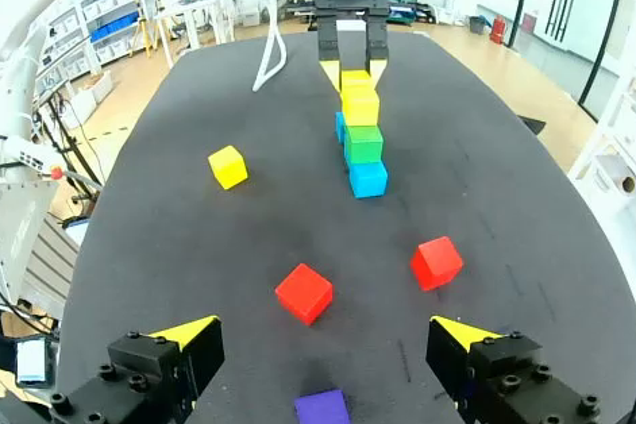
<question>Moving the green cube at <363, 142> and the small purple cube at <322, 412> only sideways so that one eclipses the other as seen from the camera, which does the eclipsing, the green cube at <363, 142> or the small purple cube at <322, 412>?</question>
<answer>The small purple cube</answer>
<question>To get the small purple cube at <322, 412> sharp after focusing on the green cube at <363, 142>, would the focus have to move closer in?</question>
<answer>Yes</answer>
